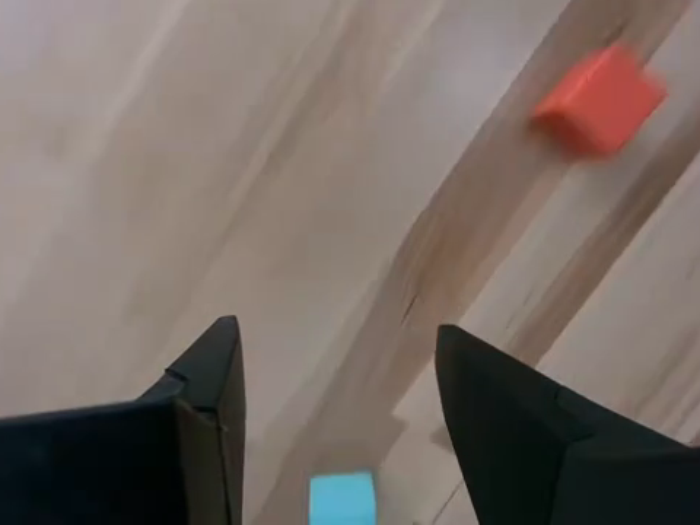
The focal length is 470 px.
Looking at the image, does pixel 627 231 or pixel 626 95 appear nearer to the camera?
pixel 626 95

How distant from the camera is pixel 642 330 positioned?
0.719 ft

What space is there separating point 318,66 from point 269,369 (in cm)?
13.4

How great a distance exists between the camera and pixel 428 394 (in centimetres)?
21.9

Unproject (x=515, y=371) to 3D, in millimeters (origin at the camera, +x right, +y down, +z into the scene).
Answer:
(27, 18, 79)

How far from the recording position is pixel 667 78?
0.205 m

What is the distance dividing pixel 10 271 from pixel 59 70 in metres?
0.088

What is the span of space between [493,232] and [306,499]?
15.2 centimetres

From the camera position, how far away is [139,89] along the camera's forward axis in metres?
0.196

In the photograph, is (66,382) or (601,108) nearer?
(601,108)

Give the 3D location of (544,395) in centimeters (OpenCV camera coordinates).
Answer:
(2.9, 2.0, 7.0)

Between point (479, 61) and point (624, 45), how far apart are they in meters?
0.062

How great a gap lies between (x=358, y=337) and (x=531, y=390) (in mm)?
144

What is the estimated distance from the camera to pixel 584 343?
219 mm

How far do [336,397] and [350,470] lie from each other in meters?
0.037

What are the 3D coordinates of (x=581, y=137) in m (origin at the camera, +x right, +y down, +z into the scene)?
(0.089, -0.048, 0.185)

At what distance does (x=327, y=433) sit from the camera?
0.717 ft

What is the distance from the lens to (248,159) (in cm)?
20.2

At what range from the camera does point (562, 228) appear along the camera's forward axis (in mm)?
212

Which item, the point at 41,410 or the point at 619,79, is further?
the point at 41,410

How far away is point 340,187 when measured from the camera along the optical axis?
0.205m
